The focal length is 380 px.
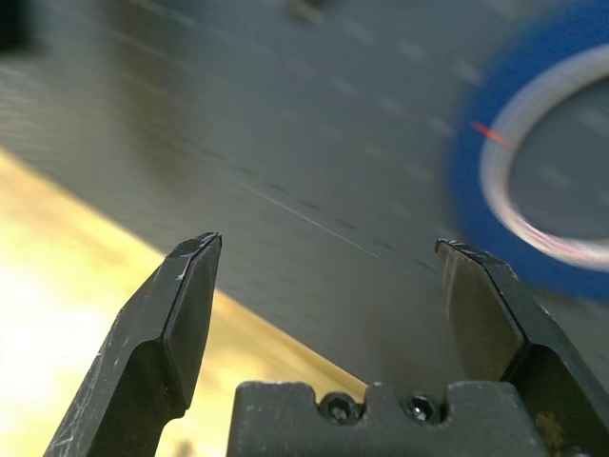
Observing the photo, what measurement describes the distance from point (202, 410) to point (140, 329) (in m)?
0.21

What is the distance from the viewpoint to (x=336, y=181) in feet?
0.67

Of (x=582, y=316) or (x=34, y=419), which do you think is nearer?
(x=582, y=316)

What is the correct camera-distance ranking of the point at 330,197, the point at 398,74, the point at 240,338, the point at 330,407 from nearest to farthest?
the point at 330,407 → the point at 398,74 → the point at 330,197 → the point at 240,338

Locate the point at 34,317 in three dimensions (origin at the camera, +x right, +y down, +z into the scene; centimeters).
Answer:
(-20.0, 6.8, 28.2)

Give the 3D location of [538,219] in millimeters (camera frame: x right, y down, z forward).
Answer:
(104, -4, 163)

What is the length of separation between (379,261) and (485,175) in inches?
3.11

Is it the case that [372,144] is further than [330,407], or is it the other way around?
[372,144]

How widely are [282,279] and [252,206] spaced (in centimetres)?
6.0

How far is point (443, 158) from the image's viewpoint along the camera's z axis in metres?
0.17

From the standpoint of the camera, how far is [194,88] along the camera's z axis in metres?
0.21

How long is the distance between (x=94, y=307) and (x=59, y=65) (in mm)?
181

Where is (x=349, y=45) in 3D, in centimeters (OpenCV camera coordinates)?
(2.2, -8.0, 16.3)

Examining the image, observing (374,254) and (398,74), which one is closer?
(398,74)

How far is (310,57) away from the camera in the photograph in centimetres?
17.4

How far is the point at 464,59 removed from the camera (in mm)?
145

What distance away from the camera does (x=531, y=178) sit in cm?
15.4

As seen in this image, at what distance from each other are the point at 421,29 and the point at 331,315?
7.33 inches

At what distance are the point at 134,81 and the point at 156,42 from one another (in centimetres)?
3.5

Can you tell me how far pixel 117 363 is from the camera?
71 millimetres

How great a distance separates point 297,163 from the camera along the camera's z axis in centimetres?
21.0

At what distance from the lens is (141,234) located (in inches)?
12.91

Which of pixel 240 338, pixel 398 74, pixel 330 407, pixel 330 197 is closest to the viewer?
pixel 330 407
